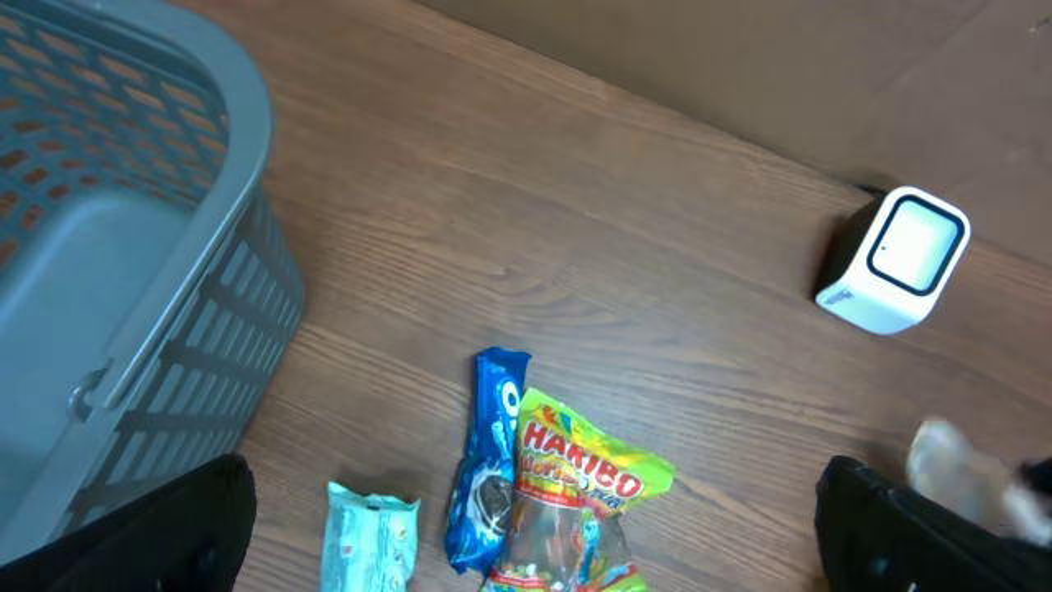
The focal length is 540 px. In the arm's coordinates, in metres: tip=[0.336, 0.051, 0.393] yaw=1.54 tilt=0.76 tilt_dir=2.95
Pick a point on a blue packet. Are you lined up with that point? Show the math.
Blue packet: pixel (480, 504)
Spot straight below the gripper: (458, 463)
Error right in the picture ≈ 0.019 m
Error up in the picture ≈ -0.031 m
Picture right, in the arm's axes = (cos(yaw), sin(yaw)) = (cos(1.54), sin(1.54)) = (0.031, 1.000)
Picture up, in the arm's axes = (-sin(yaw), cos(yaw)) = (-1.000, 0.031)
Move = error right * picture right + error up * picture up = 0.019 * (0.031, 1.000) + (-0.031) * (-1.000, 0.031) = (0.032, 0.018) m
New position = tip + move = (0.336, 0.051) + (0.032, 0.018) = (0.368, 0.069) m
Distance to move = sqrt(0.032^2 + 0.018^2) = 0.037 m
Lined up (within 0.02 m)? 0.037 >= 0.02, so no
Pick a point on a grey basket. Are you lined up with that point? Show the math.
Grey basket: pixel (152, 282)
Spot straight below the gripper: (458, 463)
Error right in the picture ≈ -0.138 m
Error up in the picture ≈ 0.074 m
Picture right, in the arm's axes = (cos(yaw), sin(yaw)) = (cos(1.54), sin(1.54)) = (0.031, 1.000)
Picture up, in the arm's axes = (-sin(yaw), cos(yaw)) = (-1.000, 0.031)
Move = error right * picture right + error up * picture up = -0.138 * (0.031, 1.000) + 0.074 * (-1.000, 0.031) = (-0.078, -0.136) m
New position = tip + move = (0.336, 0.051) + (-0.078, -0.136) = (0.258, -0.085) m
Distance to move = sqrt((-0.078)^2 + (-0.136)^2) = 0.157 m
Lined up (within 0.02 m)? 0.157 >= 0.02, so no
